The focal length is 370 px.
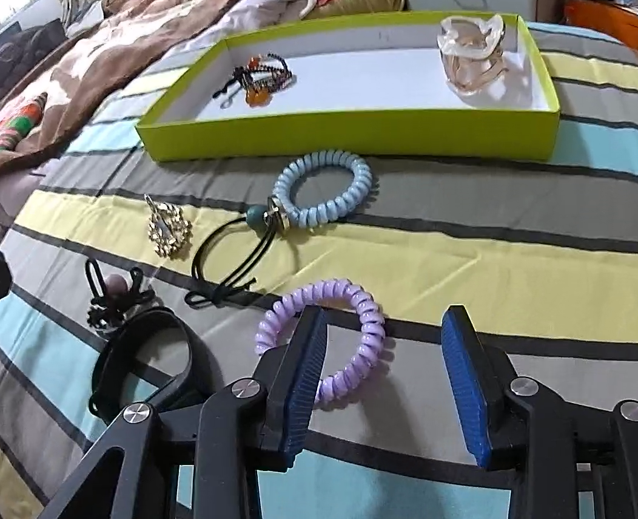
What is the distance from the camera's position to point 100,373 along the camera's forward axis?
0.152 m

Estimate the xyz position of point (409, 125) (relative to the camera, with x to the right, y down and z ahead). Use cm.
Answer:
(4.5, -6.9, 17.8)

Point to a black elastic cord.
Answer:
[230,260]

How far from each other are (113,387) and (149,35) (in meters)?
0.984

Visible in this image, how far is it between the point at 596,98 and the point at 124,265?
336 mm

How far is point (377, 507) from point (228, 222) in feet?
0.513

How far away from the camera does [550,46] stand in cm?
23.9

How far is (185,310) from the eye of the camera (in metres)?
0.179

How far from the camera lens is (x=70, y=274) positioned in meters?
0.222

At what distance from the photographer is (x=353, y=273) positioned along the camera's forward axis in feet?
0.543

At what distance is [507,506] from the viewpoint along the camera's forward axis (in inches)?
3.72

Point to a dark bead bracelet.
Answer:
(257,81)

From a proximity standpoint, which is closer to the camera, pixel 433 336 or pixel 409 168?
pixel 433 336

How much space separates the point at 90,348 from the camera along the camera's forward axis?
181 millimetres

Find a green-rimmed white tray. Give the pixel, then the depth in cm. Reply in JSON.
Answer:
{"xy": [360, 132], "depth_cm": 19.1}

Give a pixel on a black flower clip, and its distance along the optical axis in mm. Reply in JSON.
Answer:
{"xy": [111, 299], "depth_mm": 170}

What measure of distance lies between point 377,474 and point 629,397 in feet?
0.325

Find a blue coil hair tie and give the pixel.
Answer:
[324, 190]

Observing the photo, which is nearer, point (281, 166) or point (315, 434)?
point (315, 434)

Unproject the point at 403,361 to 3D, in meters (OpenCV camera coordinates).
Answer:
(0.031, 0.040, 0.137)

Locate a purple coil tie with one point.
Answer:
(372, 330)

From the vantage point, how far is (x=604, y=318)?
0.386ft

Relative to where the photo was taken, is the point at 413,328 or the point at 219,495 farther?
the point at 413,328
